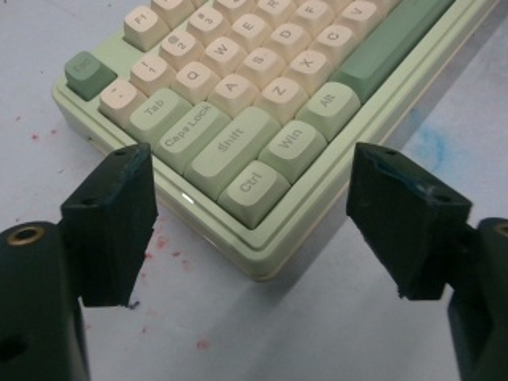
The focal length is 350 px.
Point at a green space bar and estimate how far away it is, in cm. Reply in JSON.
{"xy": [367, 67], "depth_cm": 14.1}
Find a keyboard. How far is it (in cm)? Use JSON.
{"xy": [250, 83], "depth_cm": 14.7}
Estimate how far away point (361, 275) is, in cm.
13.0
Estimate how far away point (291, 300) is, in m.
0.131
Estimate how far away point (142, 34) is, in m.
0.168
